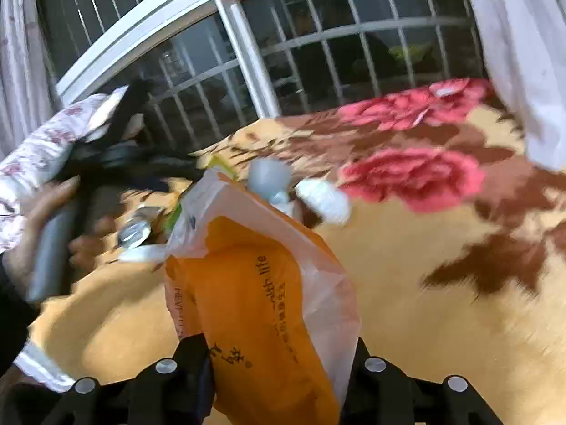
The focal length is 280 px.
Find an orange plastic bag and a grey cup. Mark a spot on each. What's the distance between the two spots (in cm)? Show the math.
Orange plastic bag: pixel (261, 317), depth ≈ 8.1 cm
Grey cup: pixel (267, 175), depth ≈ 36.7 cm
Difference in the image plane ≈ 11.4 cm
Depth difference = 36.7 − 8.1 = 28.6 cm
Distance = √(difference in the image plane² + depth difference²) = √(11.4² + 28.6²) = 30.8 cm
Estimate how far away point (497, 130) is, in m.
0.340
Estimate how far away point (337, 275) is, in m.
0.086
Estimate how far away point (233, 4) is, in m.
0.499
